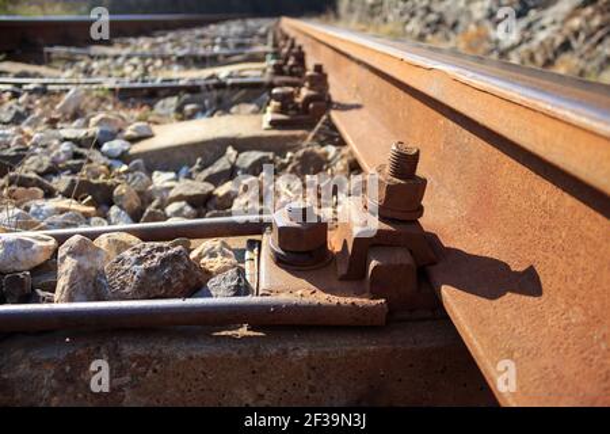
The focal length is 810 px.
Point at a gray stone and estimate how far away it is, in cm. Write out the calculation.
Pixel: (153, 273)
Edges: (106, 274), (202, 271)
Apparent size = √((202 - 106)² + (274 - 271)²) = 96 px
True size ≈ 7.2 cm
Depth = focal length × true size / apparent size = 810 × 7.2 / 96 = 60.8 cm
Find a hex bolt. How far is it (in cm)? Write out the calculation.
Pixel: (403, 162)
Edges: (401, 179), (404, 144)
Apparent size = √((404 - 401)² + (179 - 144)²) = 35 px
True size ≈ 2.6 cm
Depth = focal length × true size / apparent size = 810 × 2.6 / 35 = 60.2 cm
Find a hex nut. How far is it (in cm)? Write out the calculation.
Pixel: (297, 233)
Edges: (273, 227), (326, 240)
Apparent size = √((326 - 273)² + (240 - 227)²) = 55 px
True size ≈ 4.1 cm
Depth = focal length × true size / apparent size = 810 × 4.1 / 55 = 60.4 cm
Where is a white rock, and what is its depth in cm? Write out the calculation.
Pixel: (80, 271)
Edges: (79, 301), (80, 236)
Apparent size = √((80 - 79)² + (301 - 236)²) = 65 px
True size ≈ 4.9 cm
Depth = focal length × true size / apparent size = 810 × 4.9 / 65 = 61.1 cm
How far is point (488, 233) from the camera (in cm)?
56.5
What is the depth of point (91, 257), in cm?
61.5
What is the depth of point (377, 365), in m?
0.559
